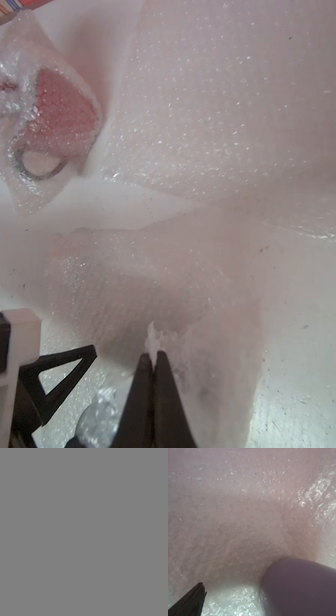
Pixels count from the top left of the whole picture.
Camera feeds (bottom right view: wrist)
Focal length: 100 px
Question: Please say distance from gripper finger tip until the white mug near x=321, y=591. Use centimeters.
Answer: ~5.4 cm

